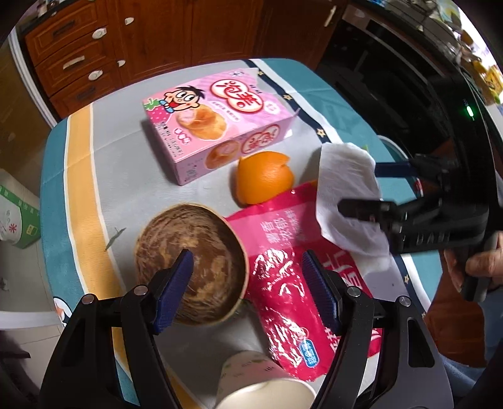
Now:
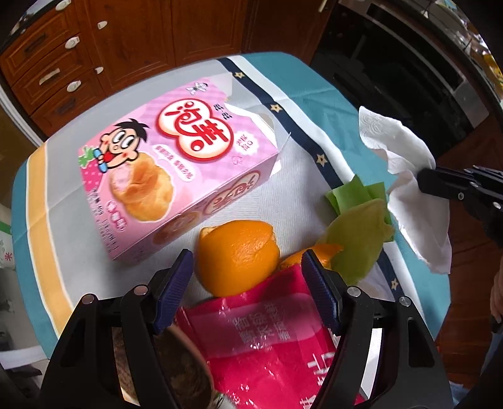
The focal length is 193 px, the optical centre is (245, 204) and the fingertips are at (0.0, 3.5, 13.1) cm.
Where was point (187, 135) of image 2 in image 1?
[233, 98]
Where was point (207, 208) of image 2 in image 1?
[244, 144]
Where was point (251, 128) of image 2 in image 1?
[274, 100]
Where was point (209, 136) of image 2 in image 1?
[248, 101]
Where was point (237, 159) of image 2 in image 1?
[266, 115]
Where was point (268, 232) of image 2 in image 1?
[286, 160]
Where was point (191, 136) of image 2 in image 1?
[236, 99]
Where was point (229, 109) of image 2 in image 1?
[260, 88]
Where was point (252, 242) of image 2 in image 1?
[276, 163]
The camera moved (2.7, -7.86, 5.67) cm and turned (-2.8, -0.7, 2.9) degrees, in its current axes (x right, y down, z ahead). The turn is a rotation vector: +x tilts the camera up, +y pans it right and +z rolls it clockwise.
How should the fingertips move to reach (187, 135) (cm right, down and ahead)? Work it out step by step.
In image 1: (233, 98)
Lens distortion: too large to triangulate
Depth by eye ≈ 13.8 cm
Right of the camera ≈ -4.5 cm
Down from the camera ≈ -5.4 cm
From the fingertips = (right, down, depth) - fingertips = (-4.5, -5.4, 13.8) - (0.0, 3.5, 13.1) = (-4.5, -8.9, 0.7) cm
Between the fingers? no
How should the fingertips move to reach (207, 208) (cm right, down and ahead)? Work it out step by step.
In image 1: (244, 144)
Lens distortion: small
With the camera's turn undone = (244, 144) rotated by (2.8, 0.7, -2.9) degrees = (243, 134)
Parallax in y = 134 - 208 = -74 px
Pixels from centre = 134 - 204 = -70 px
Depth = (focal length × move down - pixels from centre × move ahead) / parallax = (193 × (-7.86) - (-70) × 5.67) / (-74) = (-1516.98 - (-396.9)) / (-74) = -1120.08 / (-74) = 15.1 cm
Right of the camera = (x - centre x) × depth / focal length = (207 - 245) × 15.1 / 193 = -3.0 cm
Down from the camera = (y - centre y) × depth / focal length = (208 - 204) × 15.1 / 193 = 0.3 cm
From the fingertips = (right, down, depth) - fingertips = (-3.0, 0.3, 15.1) - (0.0, 3.5, 13.1) = (-3.0, -3.2, 2.0) cm
Between the fingers? no
